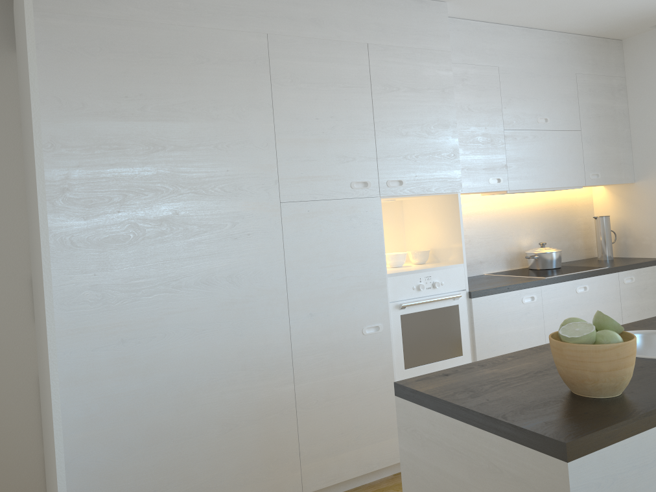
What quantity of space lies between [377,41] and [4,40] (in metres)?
1.92

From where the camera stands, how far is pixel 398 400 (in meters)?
1.71

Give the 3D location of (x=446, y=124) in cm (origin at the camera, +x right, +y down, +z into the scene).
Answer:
(70, -72, 337)

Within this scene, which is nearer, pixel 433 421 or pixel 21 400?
pixel 433 421

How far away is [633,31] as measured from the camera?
430 cm

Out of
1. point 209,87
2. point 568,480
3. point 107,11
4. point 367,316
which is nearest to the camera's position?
point 568,480

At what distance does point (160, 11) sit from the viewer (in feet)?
8.40

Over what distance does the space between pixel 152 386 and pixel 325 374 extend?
871mm

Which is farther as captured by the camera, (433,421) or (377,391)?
(377,391)

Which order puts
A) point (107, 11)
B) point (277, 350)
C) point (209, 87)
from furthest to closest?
point (277, 350)
point (209, 87)
point (107, 11)

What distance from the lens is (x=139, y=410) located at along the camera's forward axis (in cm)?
253

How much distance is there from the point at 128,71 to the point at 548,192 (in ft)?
11.3

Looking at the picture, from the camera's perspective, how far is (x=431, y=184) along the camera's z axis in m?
3.32

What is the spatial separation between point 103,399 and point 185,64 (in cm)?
152

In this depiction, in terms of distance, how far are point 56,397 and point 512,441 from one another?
1.13m

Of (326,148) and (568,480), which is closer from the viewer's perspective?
(568,480)

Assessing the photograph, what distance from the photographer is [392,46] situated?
3187 millimetres

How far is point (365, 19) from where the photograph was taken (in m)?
3.10

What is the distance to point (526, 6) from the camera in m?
3.56

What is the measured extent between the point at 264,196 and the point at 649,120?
3313mm

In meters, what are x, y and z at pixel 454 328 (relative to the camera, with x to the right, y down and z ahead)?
(0.74, 0.49, 3.42)

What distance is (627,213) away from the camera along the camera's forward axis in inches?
183

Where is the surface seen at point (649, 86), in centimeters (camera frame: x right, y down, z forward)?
(249, -123, 438)
